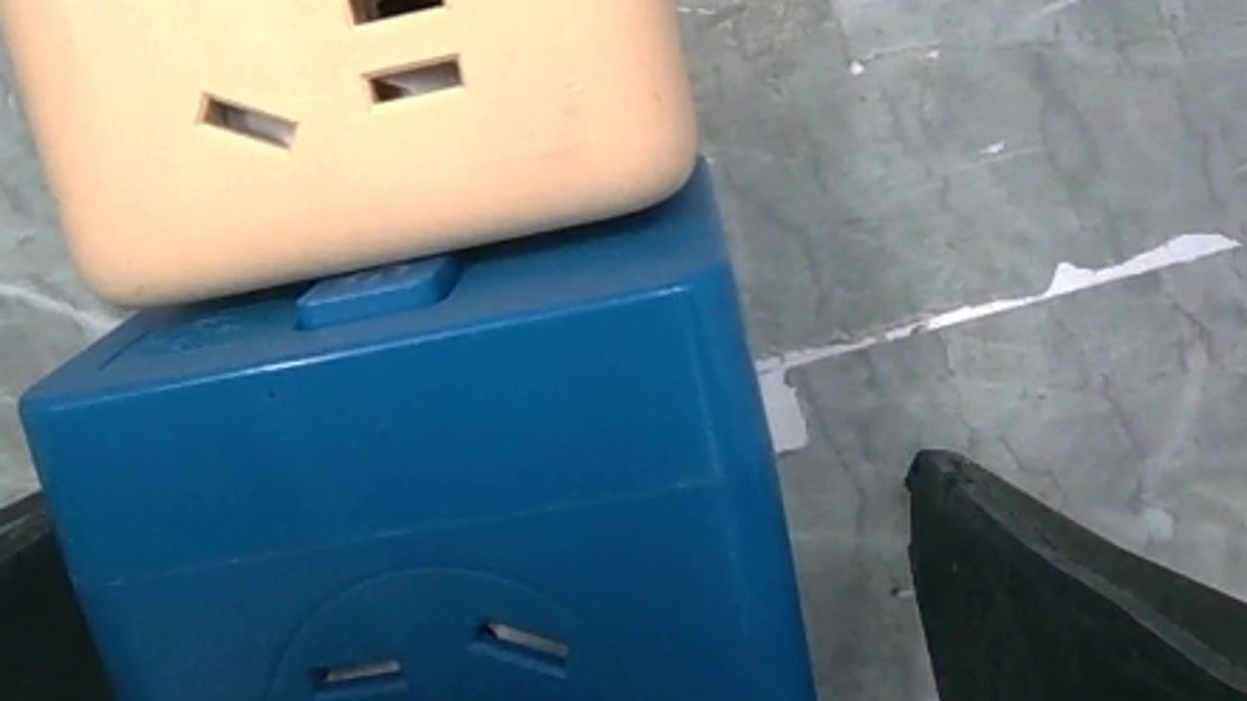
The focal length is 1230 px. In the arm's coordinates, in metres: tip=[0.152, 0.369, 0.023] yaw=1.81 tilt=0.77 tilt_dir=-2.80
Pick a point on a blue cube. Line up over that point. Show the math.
Blue cube: pixel (411, 473)
Going straight down, the gripper lands at: (540, 478)
Gap right in the picture ≈ -0.003 m
Gap up in the picture ≈ 0.013 m
Picture right, in the arm's axes = (cos(yaw), sin(yaw)) = (cos(1.81), sin(1.81)) = (-0.237, 0.972)
Picture up, in the arm's axes = (-sin(yaw), cos(yaw)) = (-0.972, -0.237)
Move = gap right * picture right + gap up * picture up = -0.003 * (-0.237, 0.972) + 0.013 * (-0.972, -0.237) = (-0.012, -0.006) m
New position = tip + move = (0.152, 0.369) + (-0.012, -0.006) = (0.140, 0.363) m
Distance to move = sqrt((-0.012)^2 + (-0.006)^2) = 0.013 m
Lined up already (within 0.02 m)? 0.013 < 0.02, so yes
